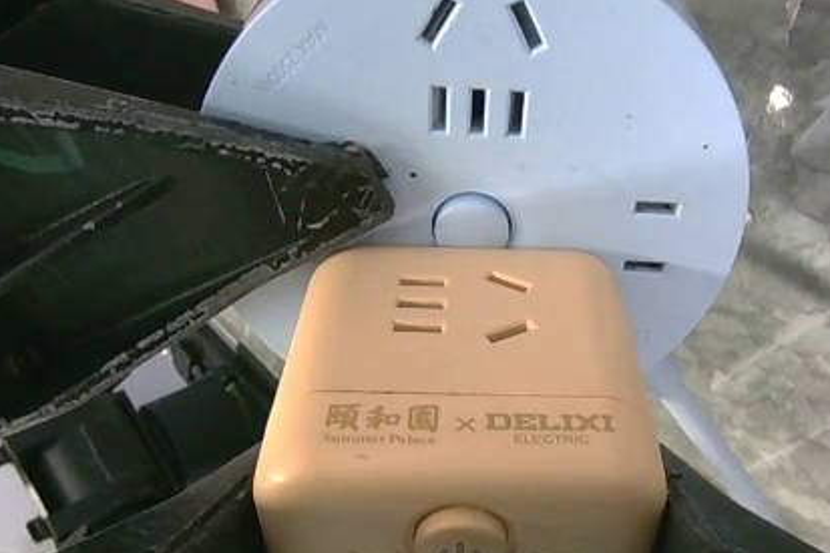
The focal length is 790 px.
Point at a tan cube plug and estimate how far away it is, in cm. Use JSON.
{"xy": [461, 473], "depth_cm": 10.2}
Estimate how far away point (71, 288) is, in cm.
13.5
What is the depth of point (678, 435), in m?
0.278
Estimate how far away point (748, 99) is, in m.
0.216
